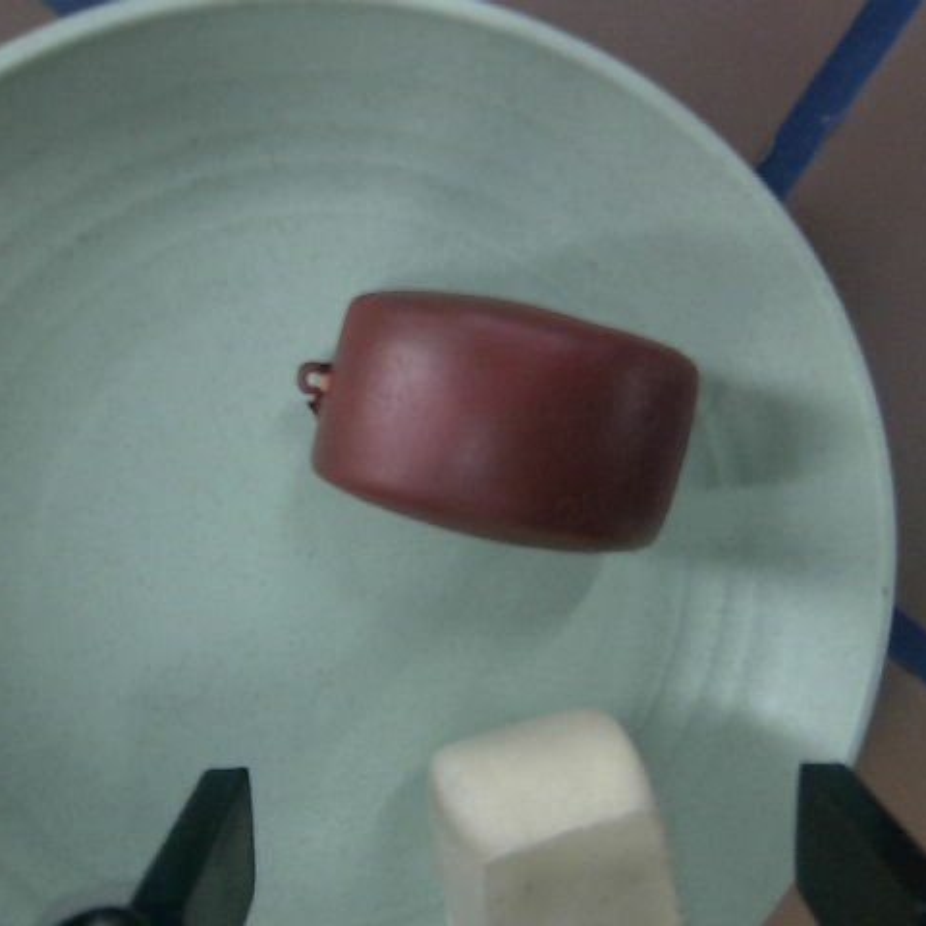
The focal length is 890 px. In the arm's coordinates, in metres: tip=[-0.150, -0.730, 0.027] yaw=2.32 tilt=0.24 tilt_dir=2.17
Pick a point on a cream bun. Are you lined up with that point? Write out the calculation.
Cream bun: at (556, 818)
Going straight down, the gripper lands at: (517, 786)
Offset right in the picture ≈ 0.000 m
Offset up in the picture ≈ 0.006 m (measured parallel to the ground, though from here the point appears below the landing spot)
Picture right, in the arm's axes = (cos(yaw), sin(yaw)) = (cos(2.32), sin(2.32)) = (-0.681, 0.732)
Picture up, in the arm's axes = (-sin(yaw), cos(yaw)) = (-0.732, -0.681)
Move = offset right × picture right + offset up × picture up = 0.000 × (-0.681, 0.732) + 0.006 × (-0.732, -0.681) = (-0.004, -0.004) m
New position = tip + move = (-0.150, -0.730) + (-0.004, -0.004) = (-0.154, -0.734) m
Length of the move = √((-0.004)² + (-0.004)²) = 0.006 m
Lined up (within 0.02 m)? 0.006 < 0.02, so yes
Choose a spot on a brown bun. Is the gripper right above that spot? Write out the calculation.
Brown bun: at (502, 419)
Going straight down, the gripper lands at: (517, 786)
Offset right in the picture ≈ -0.009 m
Offset up in the picture ≈ 0.068 m
Picture right, in the arm's axes = (cos(yaw), sin(yaw)) = (cos(2.32), sin(2.32)) = (-0.681, 0.732)
Picture up, in the arm's axes = (-sin(yaw), cos(yaw)) = (-0.732, -0.681)
Move = offset right × picture right + offset up × picture up = -0.009 × (-0.681, 0.732) + 0.068 × (-0.732, -0.681) = (-0.044, -0.053) m
New position = tip + move = (-0.150, -0.730) + (-0.044, -0.053) = (-0.194, -0.783) m
Length of the move = √((-0.044)² + (-0.053)²) = 0.069 m
Lined up (within 0.02 m)? 0.069 ≥ 0.02, so no
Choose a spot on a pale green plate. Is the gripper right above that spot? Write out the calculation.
Pale green plate: at (41, 579)
Going straight down, the gripper lands at: (517, 786)
Offset right in the picture ≈ -0.079 m
Offset up in the picture ≈ 0.040 m
Picture right, in the arm's axes = (cos(yaw), sin(yaw)) = (cos(2.32), sin(2.32)) = (-0.681, 0.732)
Picture up, in the arm's axes = (-sin(yaw), cos(yaw)) = (-0.732, -0.681)
Move = offset right × picture right + offset up × picture up = -0.079 × (-0.681, 0.732) + 0.040 × (-0.732, -0.681) = (0.025, -0.085) m
New position = tip + move = (-0.150, -0.730) + (0.025, -0.085) = (-0.125, -0.815) m
Length of the move = √(0.025² + (-0.085)²) = 0.089 m
Lined up (within 0.02 m)? 0.089 ≥ 0.02, so no
